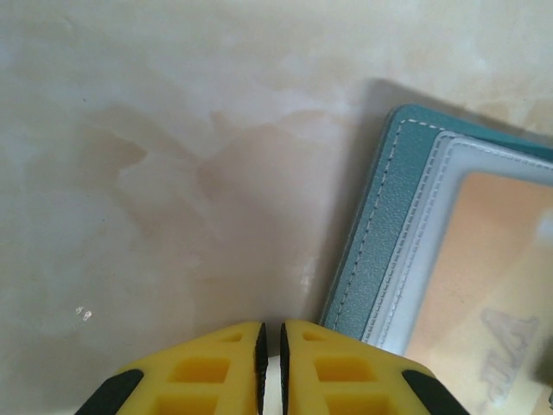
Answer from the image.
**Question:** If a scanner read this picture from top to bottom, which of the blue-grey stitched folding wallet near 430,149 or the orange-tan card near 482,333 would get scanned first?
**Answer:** the blue-grey stitched folding wallet

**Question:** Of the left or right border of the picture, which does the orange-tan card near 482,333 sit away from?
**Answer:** left

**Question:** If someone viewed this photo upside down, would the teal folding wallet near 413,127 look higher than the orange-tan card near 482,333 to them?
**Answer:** no

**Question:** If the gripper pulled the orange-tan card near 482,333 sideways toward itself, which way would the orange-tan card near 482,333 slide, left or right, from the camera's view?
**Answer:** left

